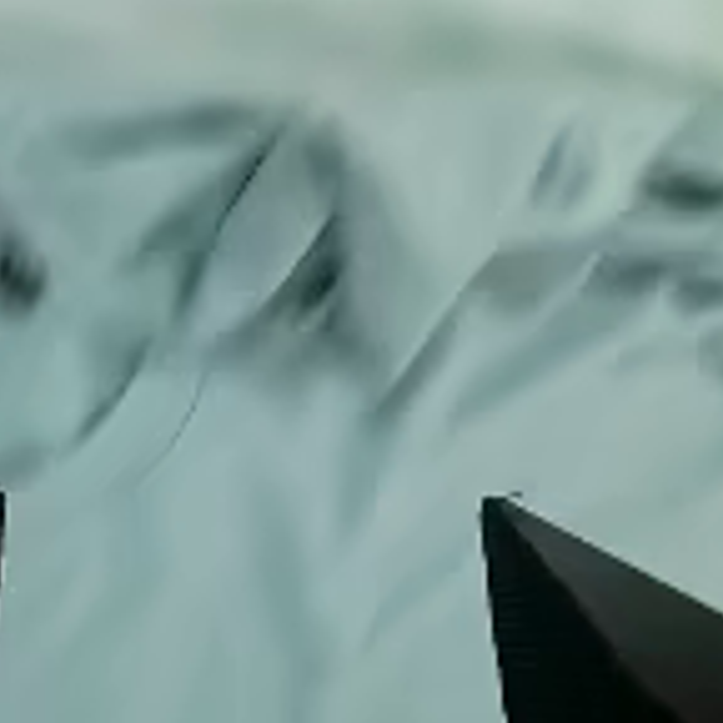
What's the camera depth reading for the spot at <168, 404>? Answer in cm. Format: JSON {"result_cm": 37.7}
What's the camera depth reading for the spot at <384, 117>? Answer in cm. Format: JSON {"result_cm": 42.8}
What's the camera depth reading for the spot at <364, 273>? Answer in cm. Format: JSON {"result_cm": 42.3}
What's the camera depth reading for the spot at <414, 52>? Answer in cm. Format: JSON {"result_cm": 43.5}
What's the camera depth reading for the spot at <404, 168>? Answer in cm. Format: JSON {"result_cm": 43.4}
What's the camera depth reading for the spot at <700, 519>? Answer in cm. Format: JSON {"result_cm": 54.2}
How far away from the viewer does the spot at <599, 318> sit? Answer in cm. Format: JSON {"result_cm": 49.7}
